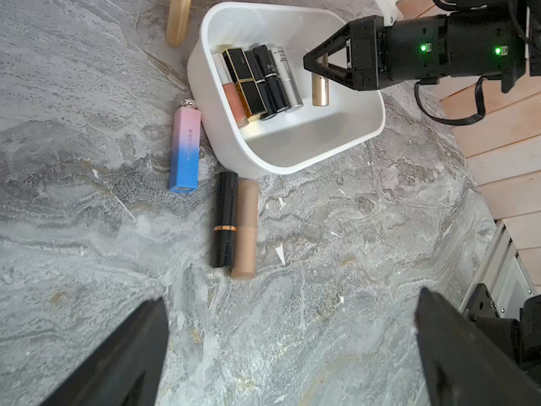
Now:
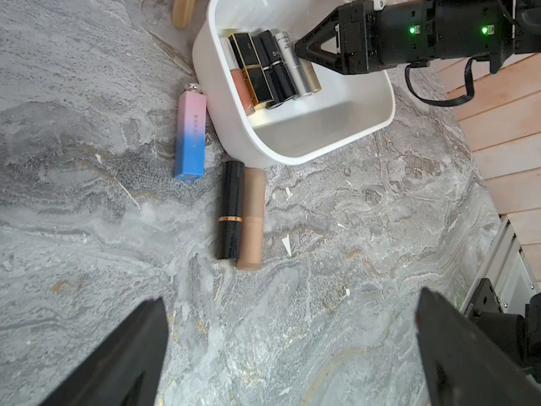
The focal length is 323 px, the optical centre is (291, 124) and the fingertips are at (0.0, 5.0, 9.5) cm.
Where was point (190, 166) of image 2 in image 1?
[184, 179]
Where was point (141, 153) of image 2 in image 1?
[137, 167]
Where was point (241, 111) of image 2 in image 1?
[233, 123]
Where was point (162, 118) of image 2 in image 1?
[157, 133]
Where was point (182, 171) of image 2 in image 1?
[176, 184]
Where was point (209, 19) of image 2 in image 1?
[202, 37]
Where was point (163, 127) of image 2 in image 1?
[157, 142]
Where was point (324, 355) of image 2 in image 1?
[318, 363]
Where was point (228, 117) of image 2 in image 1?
[221, 129]
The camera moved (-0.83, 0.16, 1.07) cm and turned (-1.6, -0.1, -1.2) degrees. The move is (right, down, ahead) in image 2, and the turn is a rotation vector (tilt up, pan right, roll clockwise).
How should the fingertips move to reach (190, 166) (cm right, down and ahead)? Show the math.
In image 1: (184, 179)
Lens distortion: small
With the camera's turn undone = (184, 179) rotated by (1.6, 0.1, 1.2) degrees = (184, 168)
Parallax in x = 184 - 190 = -6 px, too small to triangulate
Estimated depth ≈ 25.8 cm
Right of the camera ≈ -8.1 cm
Down from the camera ≈ 3.1 cm
Offset = (right, down, depth) - fingertips = (-8.1, 3.1, 25.8) - (0.0, 5.0, 9.5) = (-8.1, -1.9, 16.3) cm
If I closed now, would that point be between the fingertips? no
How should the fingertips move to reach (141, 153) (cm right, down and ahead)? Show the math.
In image 1: (137, 167)
Lens distortion: small
With the camera's turn undone = (137, 167) rotated by (1.6, 0.1, 1.2) degrees = (137, 155)
Parallax in x = 137 - 141 = -4 px, too small to triangulate
Estimated depth ≈ 25.7 cm
Right of the camera ≈ -11.9 cm
Down from the camera ≈ 2.1 cm
Offset = (right, down, depth) - fingertips = (-11.9, 2.1, 25.7) - (0.0, 5.0, 9.5) = (-11.9, -2.9, 16.2) cm
If I closed now, would that point be between the fingertips? no
